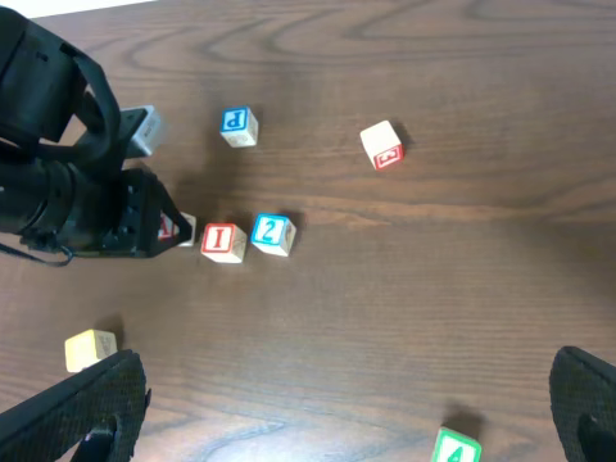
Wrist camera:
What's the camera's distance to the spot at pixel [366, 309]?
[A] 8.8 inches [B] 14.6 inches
B

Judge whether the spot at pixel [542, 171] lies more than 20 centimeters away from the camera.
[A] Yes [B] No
A

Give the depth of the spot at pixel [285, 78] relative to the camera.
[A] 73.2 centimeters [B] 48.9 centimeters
B

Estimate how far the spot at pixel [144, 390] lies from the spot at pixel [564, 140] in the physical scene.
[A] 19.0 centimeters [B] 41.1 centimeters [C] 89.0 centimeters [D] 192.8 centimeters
B

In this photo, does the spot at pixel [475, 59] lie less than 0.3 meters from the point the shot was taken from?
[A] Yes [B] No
B

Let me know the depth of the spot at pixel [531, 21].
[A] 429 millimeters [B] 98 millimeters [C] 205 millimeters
A

